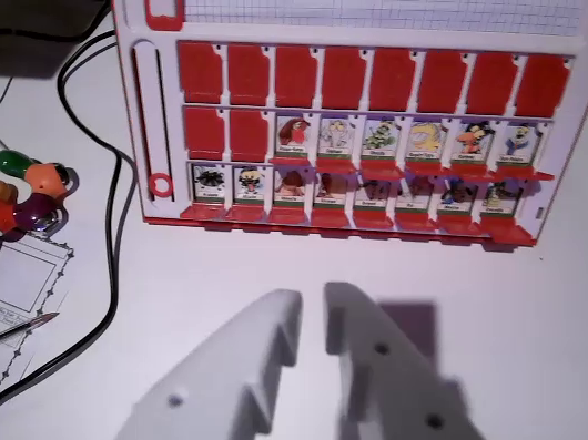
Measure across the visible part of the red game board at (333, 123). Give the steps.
Physical size ≈ 30.6 cm
Endpoints: (130, 123), (581, 123)
Size in pixels = 581 − 130 = 451 px
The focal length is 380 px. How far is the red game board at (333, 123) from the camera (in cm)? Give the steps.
Depth = focal length × physical size / size in pixels = 380 × 30.6 / 451 = 25.8 cm
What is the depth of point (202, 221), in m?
0.310
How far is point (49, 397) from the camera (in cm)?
28.1
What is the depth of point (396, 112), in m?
0.261
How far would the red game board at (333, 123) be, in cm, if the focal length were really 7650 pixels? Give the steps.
Depth = focal length × physical size / size in pixels = 7650 × 30.6 / 451 = 519.0 cm
